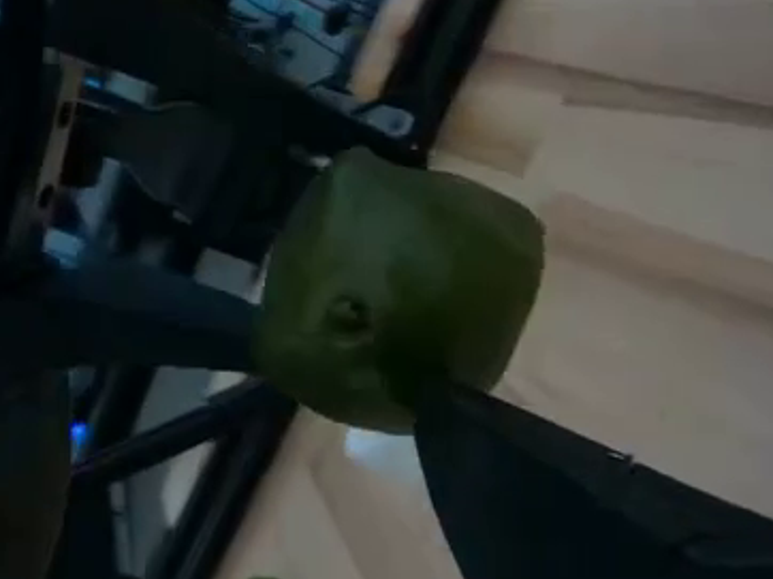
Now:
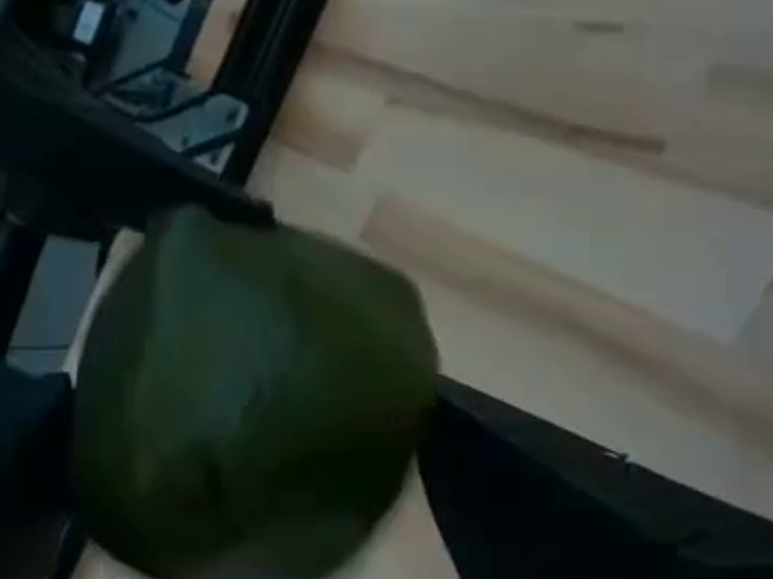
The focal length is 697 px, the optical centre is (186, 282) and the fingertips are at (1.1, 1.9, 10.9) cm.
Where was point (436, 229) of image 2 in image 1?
[617, 225]
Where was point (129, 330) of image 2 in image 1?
[311, 214]
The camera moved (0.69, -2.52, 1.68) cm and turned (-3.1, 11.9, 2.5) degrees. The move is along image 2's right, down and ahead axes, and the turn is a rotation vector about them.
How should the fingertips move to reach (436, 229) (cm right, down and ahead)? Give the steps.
Same point in image 1: (617, 225)
Lens distortion: small
Corrected for the turn = (617, 225) rotated by (3.1, -11.9, -2.5) degrees = (436, 180)
Disparity in y = 180 - 229 = -49 px
Pixels from centre = 180 - 282 = -102 px
Depth = (focal length × move down - pixels from centre × move ahead) / disparity = (697 × (-2.52) - (-102) × 1.68) / (-49) = (-1756.44 - (-171.36)) / (-49) = -1585.08 / (-49) = 32.3 cm
Right of the camera = (x - centre x) × depth / focal length = (436 - 186) × 32.3 / 697 = 11.6 cm
Down from the camera = (y - centre y) × depth / focal length = (229 - 282) × 32.3 / 697 = -2.5 cm
Offset = (right, down, depth) - fingertips = (11.6, -2.5, 32.3) - (1.1, 1.9, 10.9) = (10.5, -4.4, 21.4) cm
Between the fingers? no
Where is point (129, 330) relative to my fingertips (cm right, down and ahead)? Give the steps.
Same point in image 1: (311, 214)
Lens distortion: small
Corrected for the turn = (311, 214) rotated by (3.1, -11.9, -2.5) degrees = (161, 175)
Disparity in y = 175 - 330 = -155 px
Pixels from centre = 175 - 282 = -107 px
Depth = (focal length × move down - pixels from centre × move ahead) / disparity = (697 × (-2.52) - (-107) × 1.68) / (-155) = (-1756.44 - (-179.76)) / (-155) = -1576.68 / (-155) = 10.2 cm
Right of the camera = (x - centre x) × depth / focal length = (129 - 186) × 10.2 / 697 = -0.8 cm
Down from the camera = (y - centre y) × depth / focal length = (330 - 282) × 10.2 / 697 = 0.7 cm
Offset = (right, down, depth) - fingertips = (-0.8, 0.7, 10.2) - (1.1, 1.9, 10.9) = (-1.9, -1.2, -0.7) cm
Between the fingers? maybe
